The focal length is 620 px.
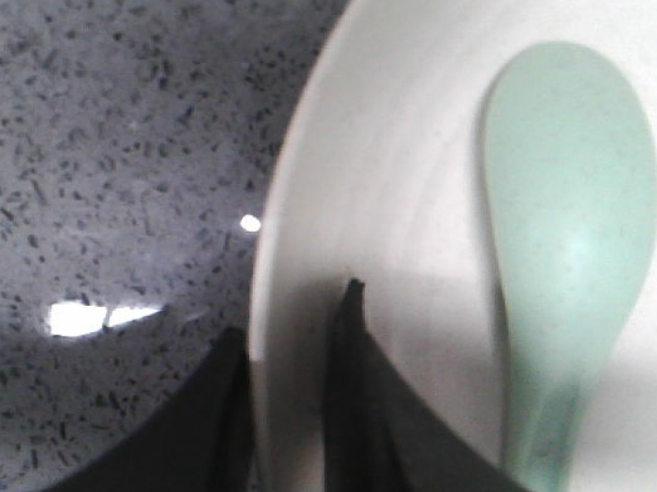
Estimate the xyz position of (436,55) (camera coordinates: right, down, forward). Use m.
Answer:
(0.022, -0.039, 0.129)

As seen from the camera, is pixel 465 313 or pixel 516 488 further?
pixel 465 313

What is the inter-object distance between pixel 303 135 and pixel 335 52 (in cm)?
1.6

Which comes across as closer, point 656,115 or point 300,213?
point 300,213

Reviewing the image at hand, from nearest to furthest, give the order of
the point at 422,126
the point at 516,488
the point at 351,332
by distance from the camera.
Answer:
the point at 516,488, the point at 351,332, the point at 422,126

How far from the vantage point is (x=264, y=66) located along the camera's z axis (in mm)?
132

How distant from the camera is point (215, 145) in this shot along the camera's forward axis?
13.2cm

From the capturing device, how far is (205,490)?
67 mm

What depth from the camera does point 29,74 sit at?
12.7cm

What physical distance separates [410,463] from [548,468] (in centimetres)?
8.7

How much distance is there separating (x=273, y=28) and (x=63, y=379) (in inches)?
3.46

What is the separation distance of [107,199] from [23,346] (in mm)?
36

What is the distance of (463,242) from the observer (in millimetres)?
143

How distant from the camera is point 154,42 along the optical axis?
13.0 cm

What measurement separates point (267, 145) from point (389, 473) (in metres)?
0.08

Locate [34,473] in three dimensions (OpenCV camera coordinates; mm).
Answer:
(-63, 49, 131)

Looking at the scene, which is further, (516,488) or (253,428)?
(253,428)

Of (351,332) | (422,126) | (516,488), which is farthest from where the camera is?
(422,126)

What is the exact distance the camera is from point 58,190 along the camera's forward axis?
0.13 m

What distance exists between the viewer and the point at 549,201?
0.463 feet

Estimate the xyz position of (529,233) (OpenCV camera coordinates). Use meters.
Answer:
(0.045, -0.003, 0.142)

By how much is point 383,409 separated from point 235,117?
0.239 ft

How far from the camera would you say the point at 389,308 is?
0.455 feet
